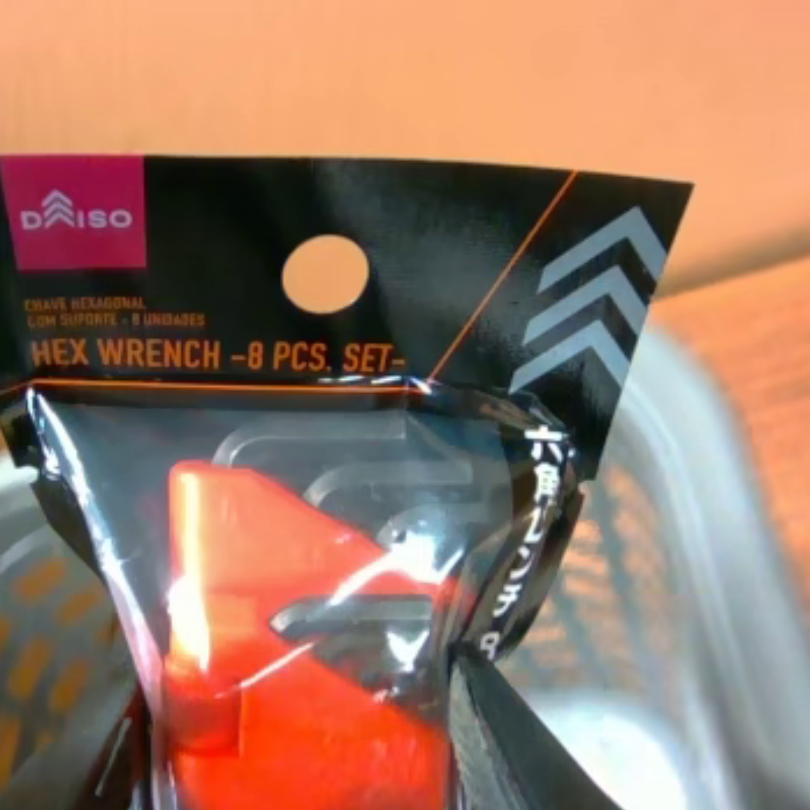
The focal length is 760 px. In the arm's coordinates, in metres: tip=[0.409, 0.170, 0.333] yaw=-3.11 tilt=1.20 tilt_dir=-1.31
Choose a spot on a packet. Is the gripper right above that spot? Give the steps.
Packet: at (335, 583)
Where the gripper would land: (300, 685)
Error right in the picture ≈ 0.011 m
Error up in the picture ≈ 0.007 m
Picture right, in the arm's axes = (cos(yaw), sin(yaw)) = (cos(-3.11), sin(-3.11)) = (-1.000, -0.032)
Picture up, in the arm's axes = (-sin(yaw), cos(yaw)) = (0.032, -1.000)
Move = error right × picture right + error up × picture up = 0.011 × (-1.000, -0.032) + 0.007 × (0.032, -1.000) = (-0.011, -0.007) m
Target = tip + move = (0.409, 0.170) + (-0.011, -0.007) = (0.398, 0.163) m
Distance to move = √((-0.011)² + (-0.007)²) = 0.013 m
Lined up (within 0.02 m)? 0.013 < 0.02, so yes
